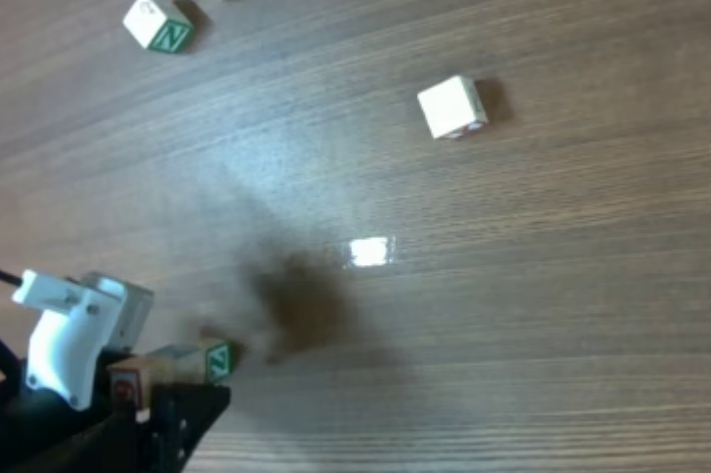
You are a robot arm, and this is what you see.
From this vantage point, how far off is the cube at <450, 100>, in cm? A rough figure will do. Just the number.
40

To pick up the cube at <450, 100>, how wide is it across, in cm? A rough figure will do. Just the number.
4

